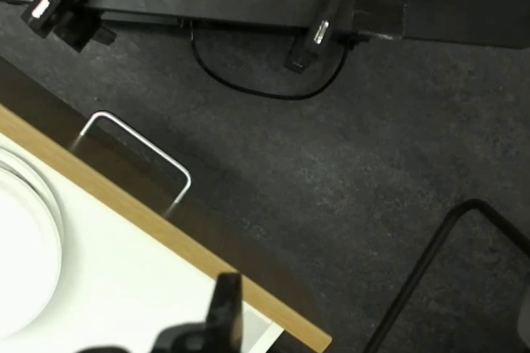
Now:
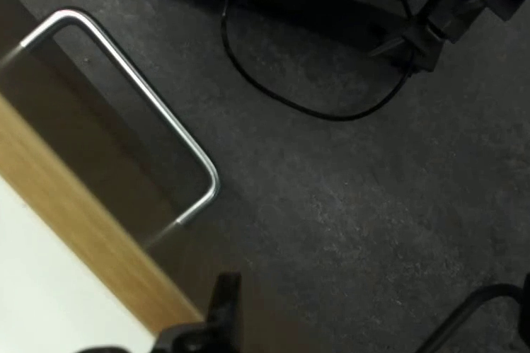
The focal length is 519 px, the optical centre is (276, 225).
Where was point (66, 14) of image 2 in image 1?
[99, 114]
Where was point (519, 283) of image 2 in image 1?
[485, 198]
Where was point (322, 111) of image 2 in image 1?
[289, 94]
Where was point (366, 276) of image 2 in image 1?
[357, 218]
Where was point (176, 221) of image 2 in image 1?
[174, 202]
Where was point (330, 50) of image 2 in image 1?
[284, 43]
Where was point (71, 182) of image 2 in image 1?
[123, 193]
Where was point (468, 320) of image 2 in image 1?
[450, 236]
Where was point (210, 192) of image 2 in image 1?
[188, 184]
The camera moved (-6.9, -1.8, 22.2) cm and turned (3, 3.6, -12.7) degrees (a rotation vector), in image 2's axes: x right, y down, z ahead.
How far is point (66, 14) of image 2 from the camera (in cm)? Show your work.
In image 1: (99, 114)
Lens distortion: small
Corrected for the turn = (99, 114) rotated by (-3, -3.6, 12.7) degrees = (91, 100)
Shift in y = 100 − 14 = 86 px
Pixels from centre = 100 − 225 = -125 px
Depth = (focal length × move down − pixels from centre × move ahead) ÷ shift = (519 × (-1.8) − (-125) × 22.2) ÷ 86 = (-934.2 − (-2775)) ÷ 86 = 1840.8 ÷ 86 = 21.4 cm
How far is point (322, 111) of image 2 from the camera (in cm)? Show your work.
In image 1: (289, 94)
Lens distortion: small
Corrected for the turn = (289, 94) rotated by (-3, -3.6, 12.7) degrees = (282, 125)
Shift in x = 282 − 322 = -40 px
Pixels from centre = 282 − 276 = 6 px
Depth = (focal length × move right − pixels from centre × move ahead) ÷ shift = (519 × (-6.9) − 6 × 22.2) ÷ (-40) = (-3581.1 − 133.2) ÷ (-40) = -3714.3 ÷ (-40) = 92.9 cm
